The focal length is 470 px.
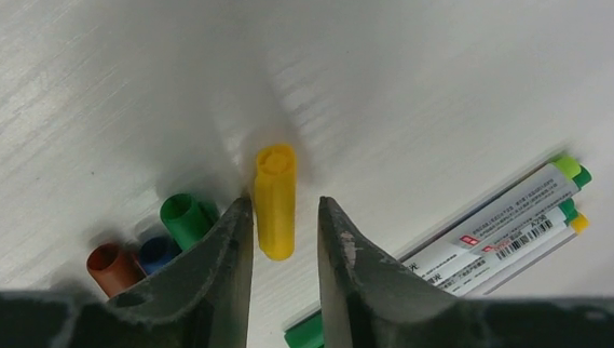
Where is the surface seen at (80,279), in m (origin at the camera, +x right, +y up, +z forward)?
(-0.071, -0.033, 0.146)

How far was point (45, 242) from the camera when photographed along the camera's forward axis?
0.132 meters

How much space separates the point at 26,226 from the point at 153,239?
0.035m

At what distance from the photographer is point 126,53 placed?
0.105 metres

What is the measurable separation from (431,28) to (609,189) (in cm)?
15.6

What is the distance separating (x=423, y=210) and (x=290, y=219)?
0.062 metres

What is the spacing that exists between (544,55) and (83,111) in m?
0.141

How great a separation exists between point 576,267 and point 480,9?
20.4 cm

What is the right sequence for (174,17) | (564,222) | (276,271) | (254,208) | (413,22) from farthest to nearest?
(564,222) > (276,271) > (254,208) > (413,22) > (174,17)

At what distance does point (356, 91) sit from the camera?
5.34 inches

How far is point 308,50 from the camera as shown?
121 millimetres

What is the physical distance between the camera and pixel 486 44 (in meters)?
0.142

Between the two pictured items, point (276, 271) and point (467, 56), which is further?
point (276, 271)

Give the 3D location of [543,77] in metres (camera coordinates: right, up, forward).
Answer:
(0.081, 0.033, 0.160)

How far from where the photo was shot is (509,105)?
163 millimetres

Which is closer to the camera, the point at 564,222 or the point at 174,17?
the point at 174,17

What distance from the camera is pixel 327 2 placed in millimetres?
114

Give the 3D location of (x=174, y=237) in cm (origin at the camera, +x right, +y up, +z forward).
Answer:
(-3.9, -1.8, 13.7)

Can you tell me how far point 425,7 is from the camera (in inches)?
4.93

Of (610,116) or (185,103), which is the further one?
(610,116)

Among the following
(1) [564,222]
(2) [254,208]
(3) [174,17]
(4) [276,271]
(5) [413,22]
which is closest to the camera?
(3) [174,17]

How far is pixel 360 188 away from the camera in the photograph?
16.4 centimetres
